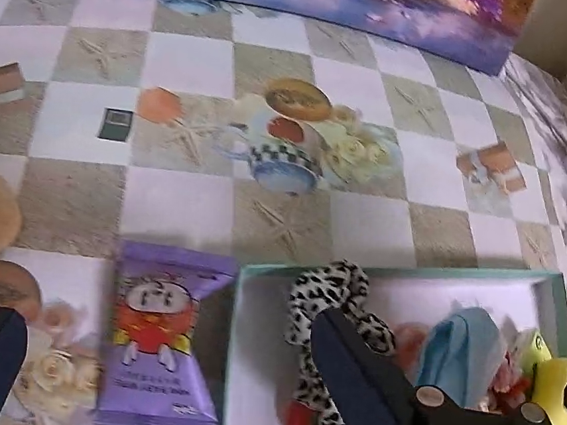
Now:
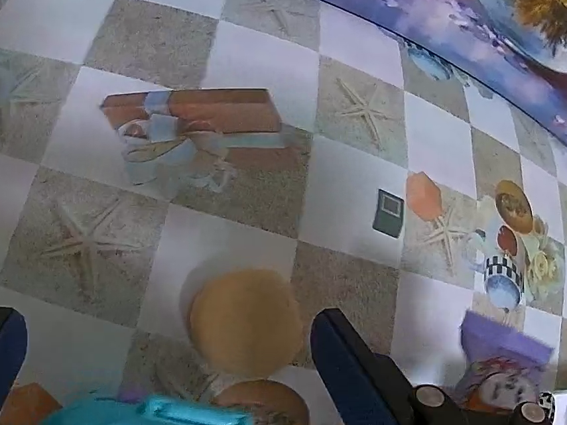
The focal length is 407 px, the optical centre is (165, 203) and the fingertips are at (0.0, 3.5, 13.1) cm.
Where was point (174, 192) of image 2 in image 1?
out of view
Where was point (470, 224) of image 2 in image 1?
[223, 119]
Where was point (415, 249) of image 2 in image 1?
[147, 148]
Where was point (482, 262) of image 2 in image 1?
[244, 151]
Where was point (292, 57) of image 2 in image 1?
[44, 35]
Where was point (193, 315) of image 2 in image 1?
out of view
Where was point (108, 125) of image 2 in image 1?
out of view
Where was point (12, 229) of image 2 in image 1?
out of view
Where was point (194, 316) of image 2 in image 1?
out of view
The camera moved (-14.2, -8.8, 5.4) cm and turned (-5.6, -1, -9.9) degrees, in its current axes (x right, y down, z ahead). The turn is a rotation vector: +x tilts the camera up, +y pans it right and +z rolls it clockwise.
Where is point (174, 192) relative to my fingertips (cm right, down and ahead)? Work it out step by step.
In image 1: out of view, so can't triangulate
Estimated depth ~ 19.6 cm
Right of the camera = (x - centre x) * depth / focal length = (174 - 165) * 19.6 / 407 = 0.4 cm
Down from the camera = (y - centre y) * depth / focal length = (192 - 203) * 19.6 / 407 = -0.5 cm
Offset = (right, down, depth) - fingertips = (0.4, -0.5, 19.6) - (0.0, 3.5, 13.1) = (0.4, -4.0, 6.5) cm
Between the fingers? no
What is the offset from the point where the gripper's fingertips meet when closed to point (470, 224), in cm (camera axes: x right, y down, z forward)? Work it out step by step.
In image 1: (223, 119)
Lens distortion: too large to triangulate
Estimated depth ~ 21.1 cm
Right of the camera ~ 19.9 cm
Down from the camera ~ 1.4 cm
Offset = (right, down, depth) - fingertips = (19.9, 1.4, 21.1) - (0.0, 3.5, 13.1) = (19.9, -2.1, 8.0) cm
Between the fingers? no
